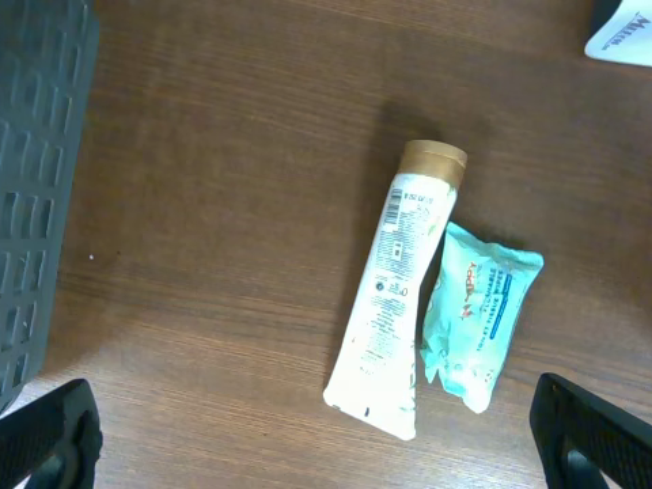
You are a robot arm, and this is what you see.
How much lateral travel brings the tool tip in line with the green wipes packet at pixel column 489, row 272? I'd say 4.9 in right.
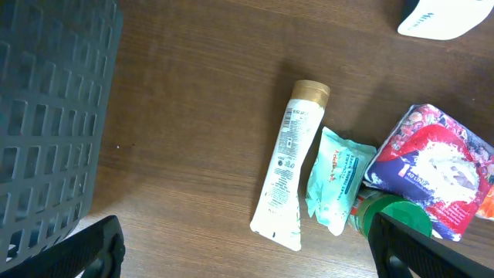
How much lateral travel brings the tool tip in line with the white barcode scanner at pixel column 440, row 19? I'd say 9.8 in right.
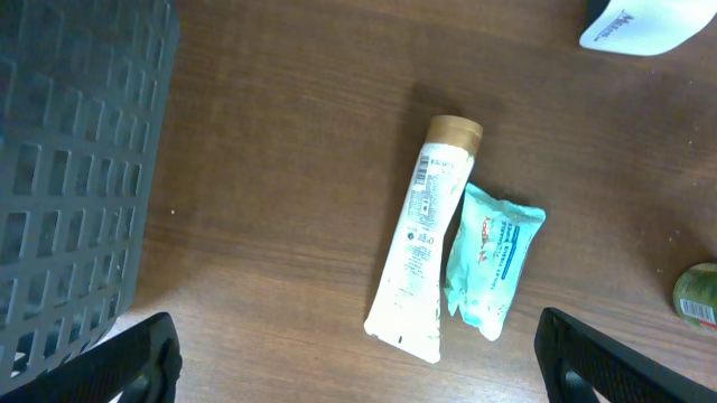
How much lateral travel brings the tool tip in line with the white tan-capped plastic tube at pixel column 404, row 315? I'd say 1.6 in right.
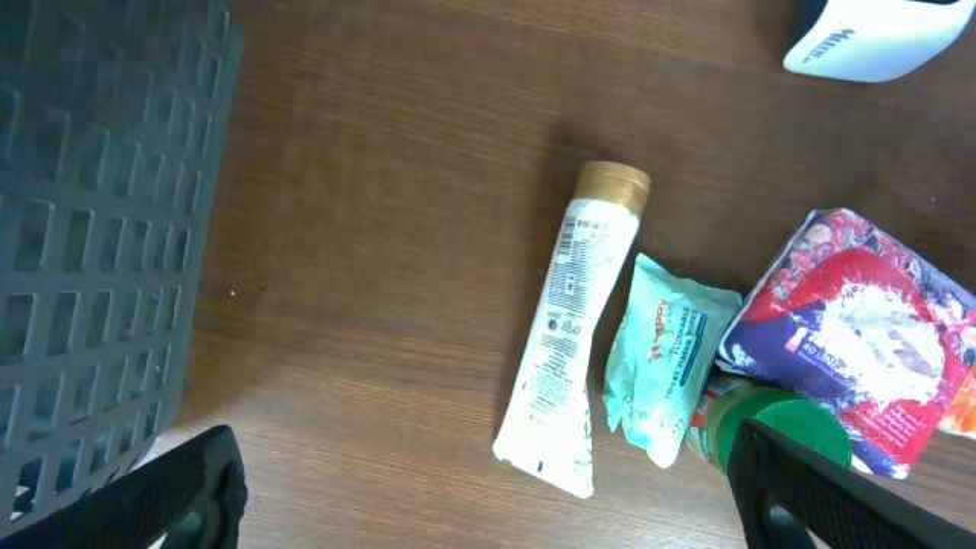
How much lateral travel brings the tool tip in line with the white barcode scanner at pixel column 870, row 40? I'd say 9.8 in right.
